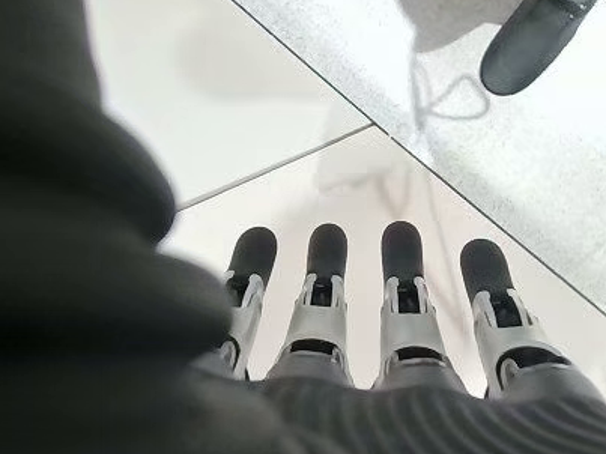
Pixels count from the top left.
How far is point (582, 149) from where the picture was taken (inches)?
about 19.7 inches

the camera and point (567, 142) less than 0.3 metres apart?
no

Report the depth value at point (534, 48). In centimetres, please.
about 46.6 centimetres

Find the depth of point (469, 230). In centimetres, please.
about 41.2 centimetres

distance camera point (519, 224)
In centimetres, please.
about 54.4 centimetres

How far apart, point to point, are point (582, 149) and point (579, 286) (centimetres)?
about 16.6 centimetres

